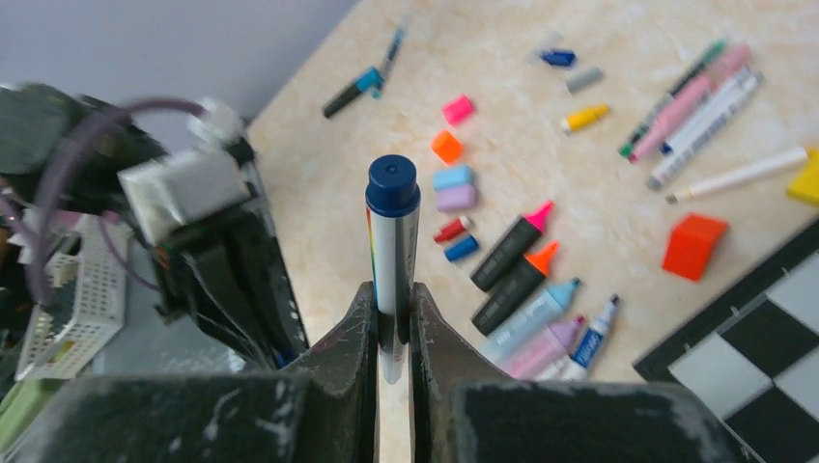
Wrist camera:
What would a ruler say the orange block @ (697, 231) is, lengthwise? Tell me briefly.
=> I'd say 4.6 cm.
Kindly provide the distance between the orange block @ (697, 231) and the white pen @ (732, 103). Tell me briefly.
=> Somewhere around 11.3 cm.
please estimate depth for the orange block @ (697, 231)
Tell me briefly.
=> 28.3 cm or so.
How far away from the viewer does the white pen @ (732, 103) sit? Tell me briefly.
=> Roughly 31.4 cm from the viewpoint.
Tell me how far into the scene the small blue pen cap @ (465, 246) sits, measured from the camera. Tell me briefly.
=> That's 39.8 cm.
